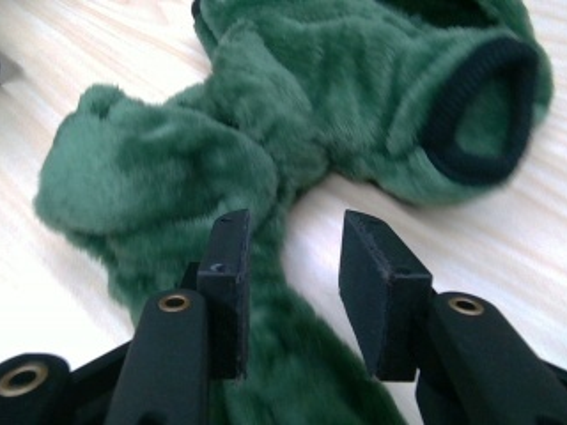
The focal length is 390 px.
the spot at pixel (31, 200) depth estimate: 17.7 cm
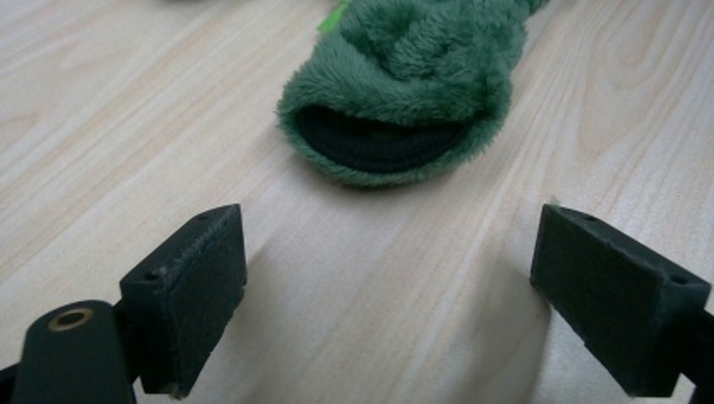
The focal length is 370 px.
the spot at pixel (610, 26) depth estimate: 15.3 cm
